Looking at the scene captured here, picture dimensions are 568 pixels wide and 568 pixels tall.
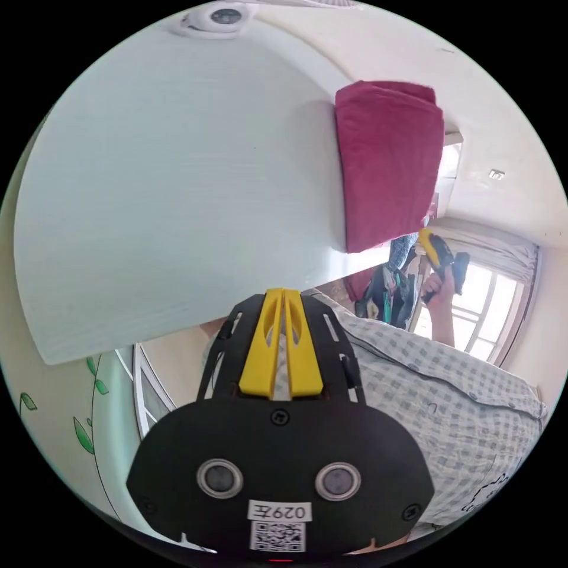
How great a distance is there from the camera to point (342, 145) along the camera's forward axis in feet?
0.878

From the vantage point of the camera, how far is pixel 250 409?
0.159ft

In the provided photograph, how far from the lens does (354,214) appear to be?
13.82 inches
